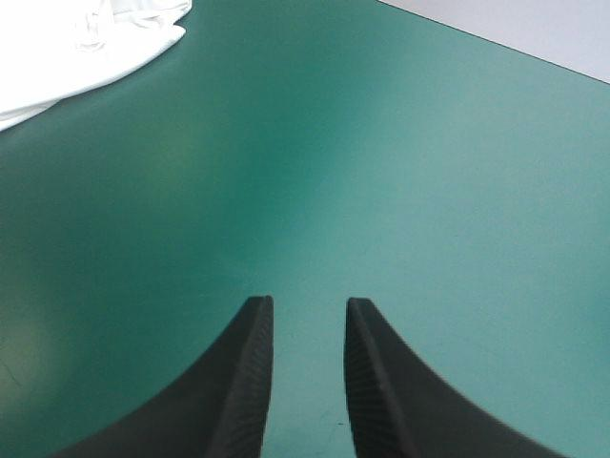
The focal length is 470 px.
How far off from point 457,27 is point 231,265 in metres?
0.432

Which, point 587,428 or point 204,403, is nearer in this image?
point 204,403

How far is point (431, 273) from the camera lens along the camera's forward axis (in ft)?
1.428

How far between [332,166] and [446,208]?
12.3 cm

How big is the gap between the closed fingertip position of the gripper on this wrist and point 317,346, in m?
0.289

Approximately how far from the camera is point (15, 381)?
377 millimetres

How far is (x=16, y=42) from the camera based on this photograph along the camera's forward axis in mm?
556

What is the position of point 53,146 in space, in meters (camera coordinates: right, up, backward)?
(-0.260, 0.063, -0.493)

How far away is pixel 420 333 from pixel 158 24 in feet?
1.545

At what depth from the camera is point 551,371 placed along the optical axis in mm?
395

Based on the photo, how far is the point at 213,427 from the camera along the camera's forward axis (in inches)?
2.58

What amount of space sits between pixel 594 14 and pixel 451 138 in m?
0.216

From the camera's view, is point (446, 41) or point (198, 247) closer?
point (198, 247)

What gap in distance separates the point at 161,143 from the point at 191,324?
20.0 cm

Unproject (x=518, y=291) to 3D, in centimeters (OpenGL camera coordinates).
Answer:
(19.4, -7.7, -43.0)

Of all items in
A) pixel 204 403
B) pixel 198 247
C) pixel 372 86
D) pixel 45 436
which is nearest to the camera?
pixel 204 403

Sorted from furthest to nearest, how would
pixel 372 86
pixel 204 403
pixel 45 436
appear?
pixel 372 86 → pixel 45 436 → pixel 204 403

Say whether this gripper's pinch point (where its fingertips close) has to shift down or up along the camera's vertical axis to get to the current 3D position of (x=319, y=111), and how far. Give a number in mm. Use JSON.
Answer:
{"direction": "up", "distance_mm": 140}

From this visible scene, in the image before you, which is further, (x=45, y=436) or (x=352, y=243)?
(x=352, y=243)

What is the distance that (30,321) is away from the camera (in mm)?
401

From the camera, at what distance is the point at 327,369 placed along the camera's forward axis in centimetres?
38.9

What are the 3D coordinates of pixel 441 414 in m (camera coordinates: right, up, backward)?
(0.020, -0.031, -0.071)

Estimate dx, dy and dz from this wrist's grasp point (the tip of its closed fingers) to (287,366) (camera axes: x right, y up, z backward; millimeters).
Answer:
(-15, -100, -267)

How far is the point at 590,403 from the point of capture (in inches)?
15.12

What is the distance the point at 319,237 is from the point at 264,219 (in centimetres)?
5.6

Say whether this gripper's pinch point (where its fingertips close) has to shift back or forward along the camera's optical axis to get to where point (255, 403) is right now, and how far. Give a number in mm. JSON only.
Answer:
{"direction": "back", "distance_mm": 28}

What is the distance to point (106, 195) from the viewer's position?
46.6cm
